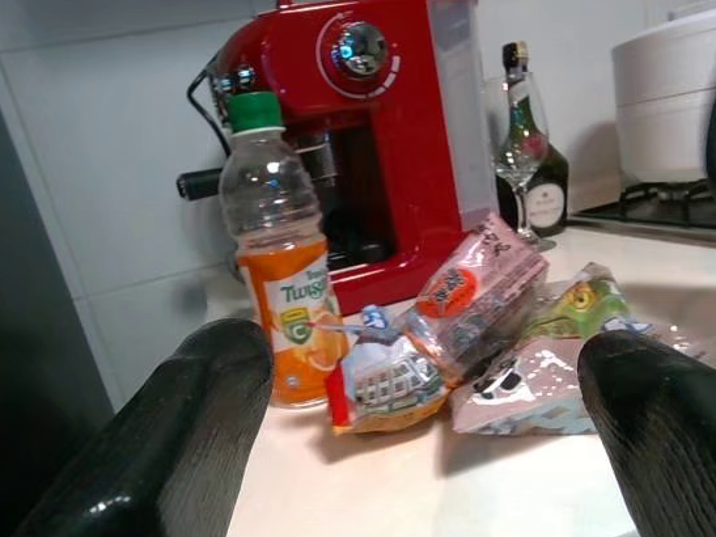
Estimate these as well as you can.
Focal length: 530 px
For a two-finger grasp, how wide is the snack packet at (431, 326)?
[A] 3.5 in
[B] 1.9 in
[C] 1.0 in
B
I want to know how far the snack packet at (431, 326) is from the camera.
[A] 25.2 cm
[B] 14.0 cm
A
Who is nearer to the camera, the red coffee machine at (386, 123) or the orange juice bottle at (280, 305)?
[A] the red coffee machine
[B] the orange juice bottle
B
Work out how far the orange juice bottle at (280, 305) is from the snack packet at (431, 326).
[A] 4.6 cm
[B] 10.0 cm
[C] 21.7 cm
B
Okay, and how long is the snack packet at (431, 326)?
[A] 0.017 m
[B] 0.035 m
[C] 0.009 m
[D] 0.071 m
D
